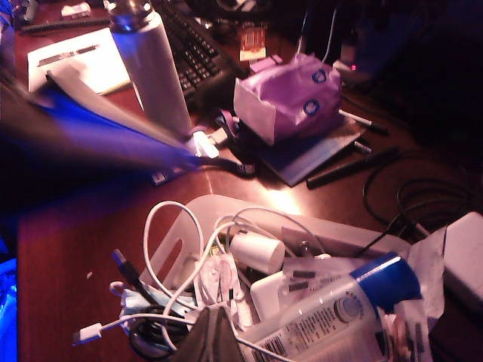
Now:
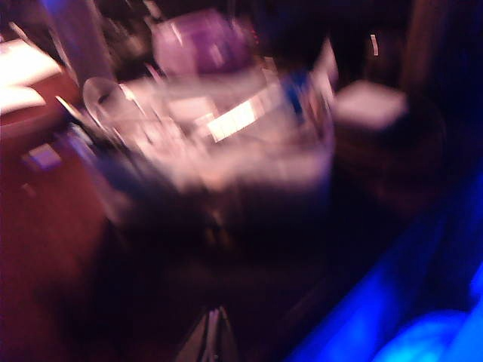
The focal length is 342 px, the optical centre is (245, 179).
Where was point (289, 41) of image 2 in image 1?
[396, 89]
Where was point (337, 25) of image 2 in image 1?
[465, 68]
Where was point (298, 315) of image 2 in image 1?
out of view
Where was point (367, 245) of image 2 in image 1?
out of view
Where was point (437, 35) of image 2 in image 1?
out of view
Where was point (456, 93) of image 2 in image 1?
out of view
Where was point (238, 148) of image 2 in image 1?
out of view
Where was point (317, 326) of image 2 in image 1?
out of view
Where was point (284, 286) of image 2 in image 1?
out of view
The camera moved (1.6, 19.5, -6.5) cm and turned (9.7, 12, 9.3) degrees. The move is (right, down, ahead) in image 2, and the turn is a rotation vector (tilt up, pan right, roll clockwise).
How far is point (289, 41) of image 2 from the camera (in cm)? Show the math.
Match in image 1: (396, 89)
Lens distortion: small
Corrected for the turn = (396, 89) rotated by (-9.7, -12, -9.3) degrees = (303, 137)
Shift in y = 137 - 41 = 96 px
Pixels from centre = 137 - 179 = -42 px
Depth = (focal length * move down - pixels from centre * move ahead) / shift = (342 * 19.5 - (-42) * (-6.5)) / 96 = (6669 - 273) / 96 = 6396 / 96 = 66.6 cm
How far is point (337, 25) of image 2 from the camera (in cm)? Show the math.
Match in image 1: (465, 68)
Lens distortion: small
Corrected for the turn = (465, 68) rotated by (-9.7, -12, -9.3) degrees = (355, 113)
Shift in y = 113 - 25 = 88 px
Pixels from centre = 113 - 179 = -66 px
Depth = (focal length * move down - pixels from centre * move ahead) / shift = (342 * 19.5 - (-66) * (-6.5)) / 88 = (6669 - 429) / 88 = 6240 / 88 = 70.9 cm
